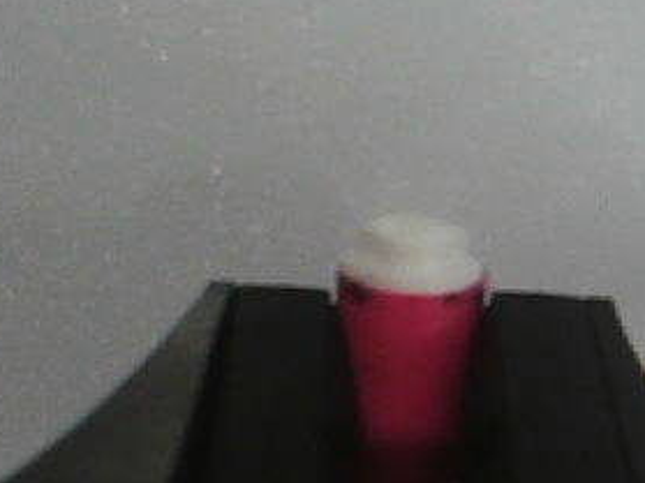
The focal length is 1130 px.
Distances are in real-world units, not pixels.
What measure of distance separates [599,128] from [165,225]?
5.2 centimetres

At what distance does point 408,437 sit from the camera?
11.0 cm

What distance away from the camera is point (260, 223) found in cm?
13.4

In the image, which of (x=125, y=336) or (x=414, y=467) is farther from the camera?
(x=125, y=336)

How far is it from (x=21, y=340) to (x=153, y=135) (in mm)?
30

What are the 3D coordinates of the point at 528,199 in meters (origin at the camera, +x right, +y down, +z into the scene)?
(0.024, -0.005, 0.130)

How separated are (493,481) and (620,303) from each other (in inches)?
1.77

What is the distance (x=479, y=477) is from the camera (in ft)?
0.332

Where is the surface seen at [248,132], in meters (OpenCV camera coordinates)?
(-0.009, -0.013, 0.131)

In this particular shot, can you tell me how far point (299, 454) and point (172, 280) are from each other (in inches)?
2.01

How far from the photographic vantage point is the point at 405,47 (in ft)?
0.416

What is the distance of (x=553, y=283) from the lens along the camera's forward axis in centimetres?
13.2

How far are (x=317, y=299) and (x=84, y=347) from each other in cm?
4.0

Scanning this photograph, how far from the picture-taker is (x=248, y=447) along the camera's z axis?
0.090 meters

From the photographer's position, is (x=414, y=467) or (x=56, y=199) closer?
(x=414, y=467)

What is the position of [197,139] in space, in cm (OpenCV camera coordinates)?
(-1.4, -1.2, 13.2)

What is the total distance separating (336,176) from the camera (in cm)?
13.1

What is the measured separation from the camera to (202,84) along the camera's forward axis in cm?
13.0

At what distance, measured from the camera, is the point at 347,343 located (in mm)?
110
